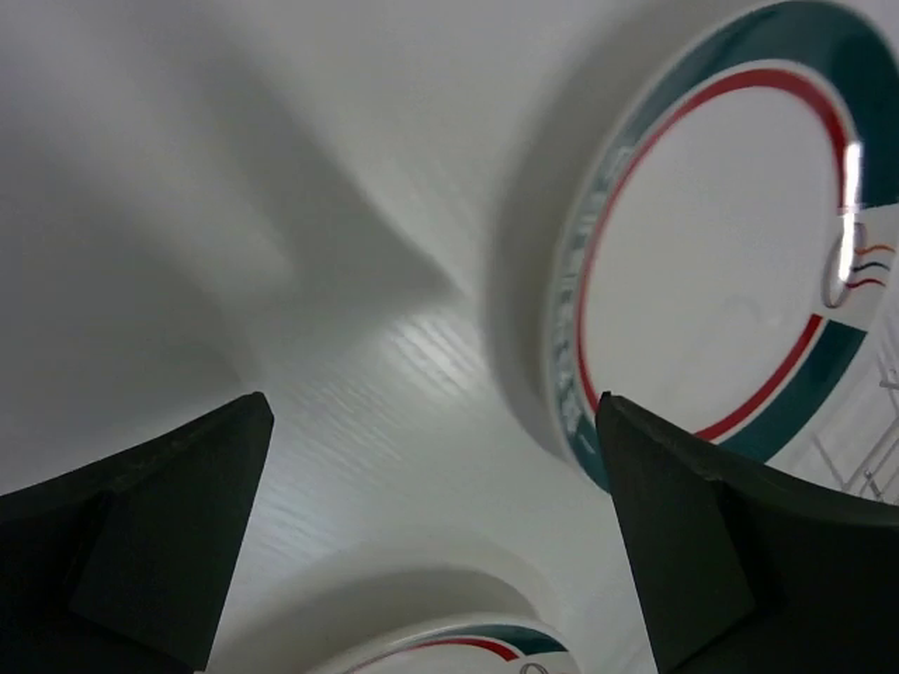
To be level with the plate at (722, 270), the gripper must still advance 3.4 inches.
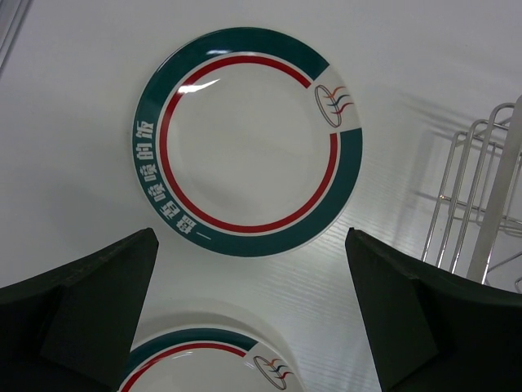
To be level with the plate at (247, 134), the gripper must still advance 5.8 inches.
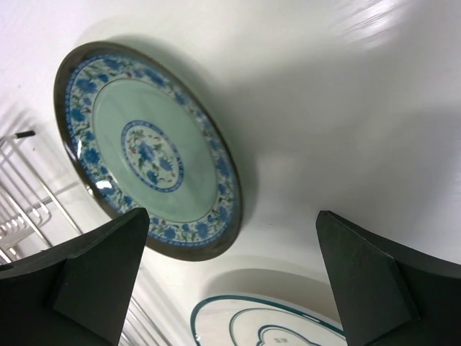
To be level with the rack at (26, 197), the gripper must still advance 5.1 inches.
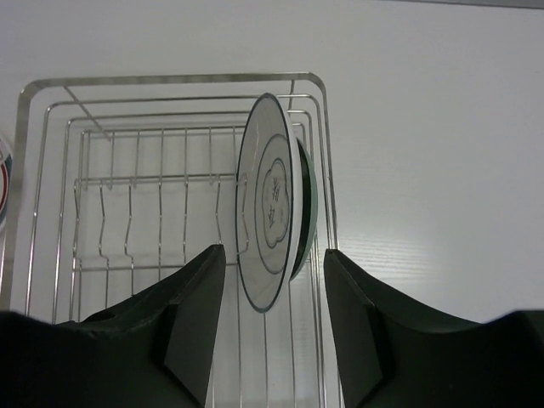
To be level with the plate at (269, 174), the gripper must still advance 6.2 inches.
